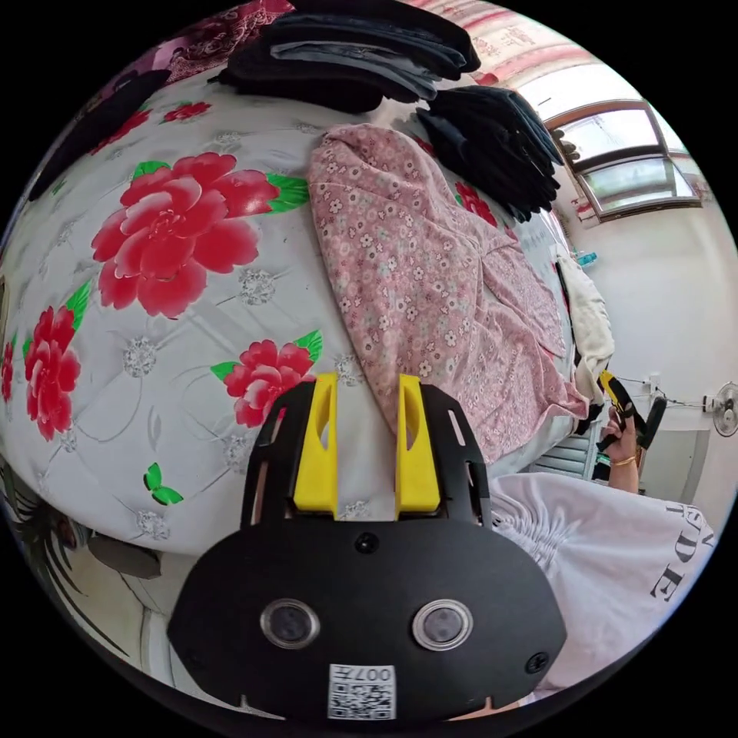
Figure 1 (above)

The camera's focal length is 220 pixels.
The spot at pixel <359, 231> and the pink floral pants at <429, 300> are 10.7 cm apart.
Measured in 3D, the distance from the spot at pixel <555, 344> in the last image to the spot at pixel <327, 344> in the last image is 73.8 cm.
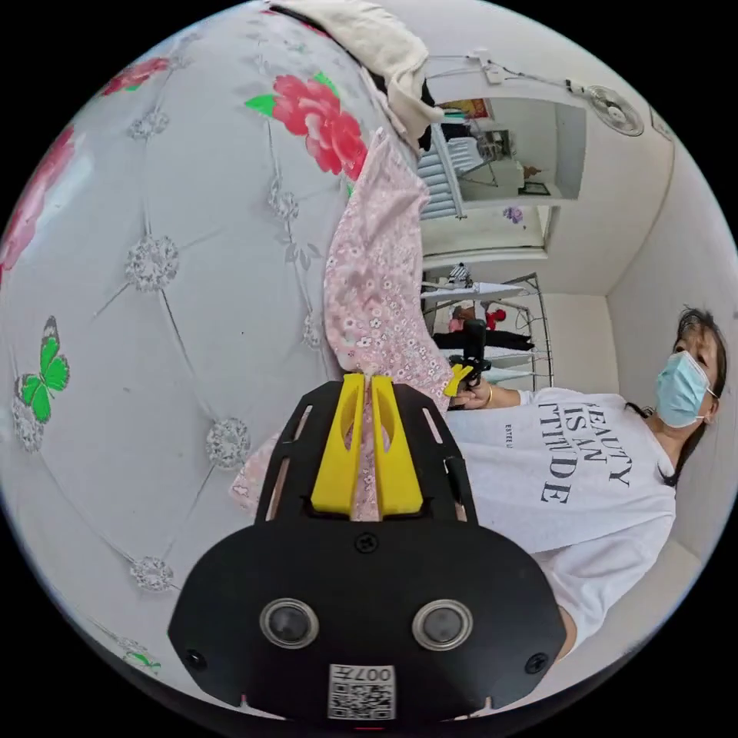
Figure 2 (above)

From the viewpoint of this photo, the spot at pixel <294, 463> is 7.1 cm away.
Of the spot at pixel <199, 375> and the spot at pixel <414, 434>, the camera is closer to the spot at pixel <414, 434>.
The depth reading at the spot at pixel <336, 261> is 21.9 cm.
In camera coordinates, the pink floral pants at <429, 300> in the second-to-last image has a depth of 23.1 cm.
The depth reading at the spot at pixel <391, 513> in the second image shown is 6.0 cm.
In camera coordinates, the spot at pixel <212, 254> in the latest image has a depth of 12.0 cm.
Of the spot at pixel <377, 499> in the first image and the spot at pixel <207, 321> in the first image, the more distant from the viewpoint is the spot at pixel <377, 499> in the first image.
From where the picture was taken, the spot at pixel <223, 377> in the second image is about 13.6 cm away.
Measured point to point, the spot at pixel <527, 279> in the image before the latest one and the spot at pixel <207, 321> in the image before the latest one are 69.1 cm apart.
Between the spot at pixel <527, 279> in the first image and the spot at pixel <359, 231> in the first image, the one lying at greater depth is the spot at pixel <527, 279> in the first image.
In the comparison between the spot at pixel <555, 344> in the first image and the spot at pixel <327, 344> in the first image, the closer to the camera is the spot at pixel <327, 344> in the first image.
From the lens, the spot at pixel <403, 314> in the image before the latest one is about 22.7 cm away.
